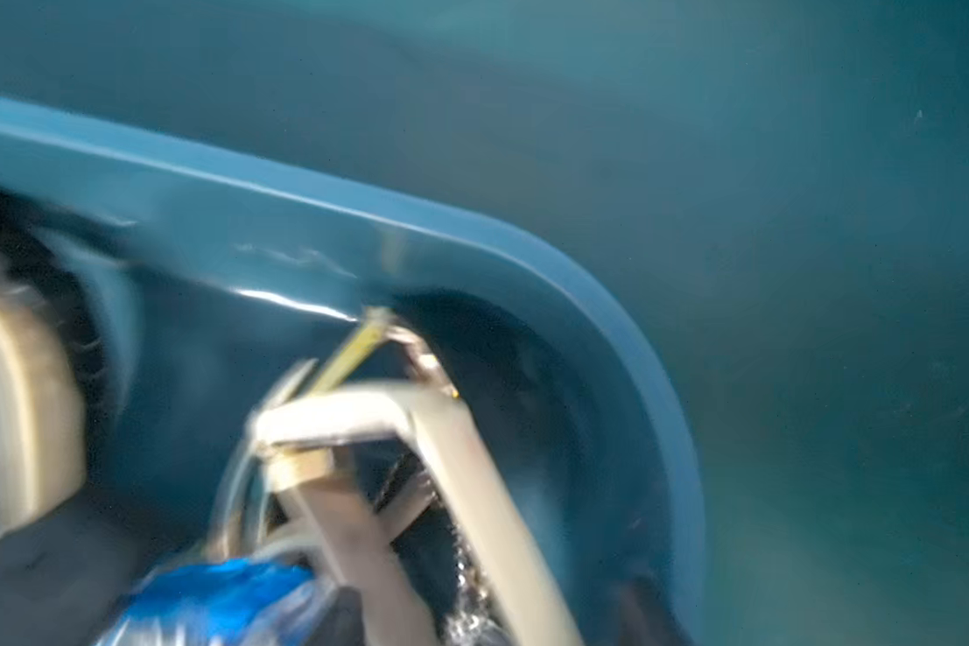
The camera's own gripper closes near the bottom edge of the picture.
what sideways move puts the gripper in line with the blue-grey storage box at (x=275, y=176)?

left: 1.4 inches

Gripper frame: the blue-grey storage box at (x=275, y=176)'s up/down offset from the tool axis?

up: 2.4 inches

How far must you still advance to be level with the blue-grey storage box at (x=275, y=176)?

1.4 inches

